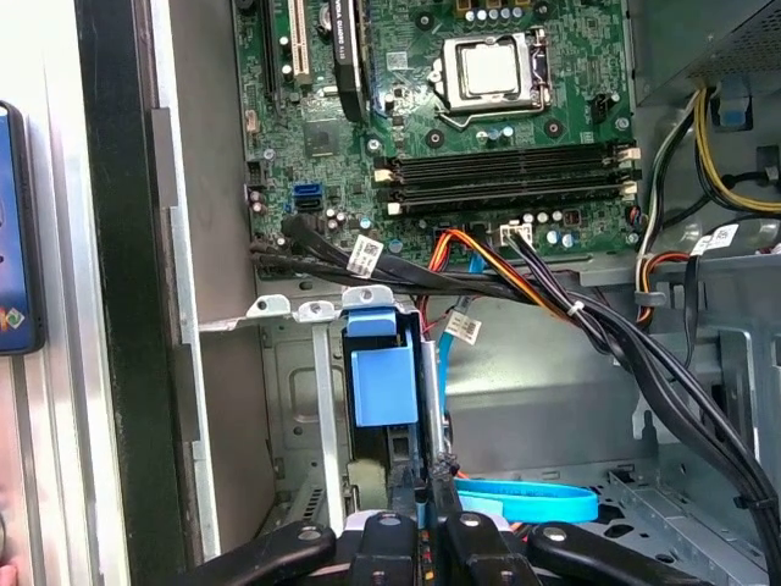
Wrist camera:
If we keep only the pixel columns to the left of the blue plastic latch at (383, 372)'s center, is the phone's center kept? yes
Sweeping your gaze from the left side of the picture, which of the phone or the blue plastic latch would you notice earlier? the phone
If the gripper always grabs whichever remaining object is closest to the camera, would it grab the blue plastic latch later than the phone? no
